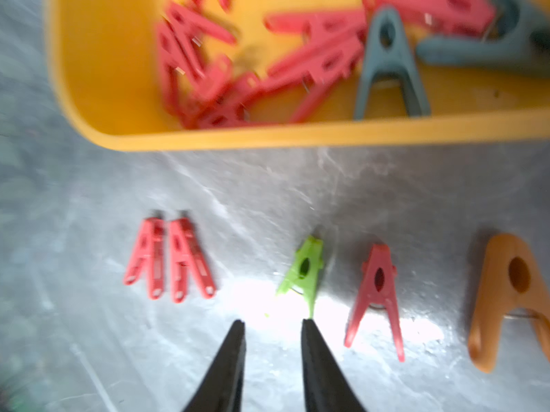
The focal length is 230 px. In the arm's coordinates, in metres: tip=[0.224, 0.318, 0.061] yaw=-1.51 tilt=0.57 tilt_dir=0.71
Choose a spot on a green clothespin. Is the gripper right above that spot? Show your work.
Green clothespin: at (300, 279)
Spot straight below the gripper: (265, 332)
Offset right in the picture ≈ 0.006 m
Offset up in the picture ≈ 0.009 m
Picture right, in the arm's axes = (cos(yaw), sin(yaw)) = (cos(-1.51), sin(-1.51)) = (0.061, -0.998)
Picture up, in the arm's axes = (-sin(yaw), cos(yaw)) = (0.998, 0.061)
Move = offset right × picture right + offset up × picture up = 0.006 × (0.061, -0.998) + 0.009 × (0.998, 0.061) = (0.009, -0.005) m
Goal = tip + move = (0.224, 0.318) + (0.009, -0.005) = (0.233, 0.313) m
Distance to move = √(0.009² + (-0.005)²) = 0.010 m
Lined up (within 0.02 m)? 0.010 < 0.02, so yes
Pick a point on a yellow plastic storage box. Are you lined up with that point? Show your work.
Yellow plastic storage box: at (488, 106)
Spot straight below the gripper: (265, 332)
Offset right in the picture ≈ 0.092 m
Offset up in the picture ≈ 0.092 m
Picture right, in the arm's axes = (cos(yaw), sin(yaw)) = (cos(-1.51), sin(-1.51)) = (0.061, -0.998)
Picture up, in the arm's axes = (-sin(yaw), cos(yaw)) = (0.998, 0.061)
Move = offset right × picture right + offset up × picture up = 0.092 × (0.061, -0.998) + 0.092 × (0.998, 0.061) = (0.097, -0.086) m
Goal = tip + move = (0.224, 0.318) + (0.097, -0.086) = (0.321, 0.232) m
Distance to move = √(0.097² + (-0.086)²) = 0.130 m
Lined up (within 0.02 m)? 0.130 ≥ 0.02, so no
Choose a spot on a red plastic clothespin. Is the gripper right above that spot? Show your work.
Red plastic clothespin: at (188, 261)
Spot straight below the gripper: (265, 332)
Offset right in the picture ≈ -0.070 m
Offset up in the picture ≈ 0.011 m
Picture right, in the arm's axes = (cos(yaw), sin(yaw)) = (cos(-1.51), sin(-1.51)) = (0.061, -0.998)
Picture up, in the arm's axes = (-sin(yaw), cos(yaw)) = (0.998, 0.061)
Move = offset right × picture right + offset up × picture up = -0.070 × (0.061, -0.998) + 0.011 × (0.998, 0.061) = (0.007, 0.071) m
Goal = tip + move = (0.224, 0.318) + (0.007, 0.071) = (0.231, 0.389) m
Distance to move = √(0.007² + 0.071²) = 0.071 m
Lined up (within 0.02 m)? 0.071 ≥ 0.02, so no
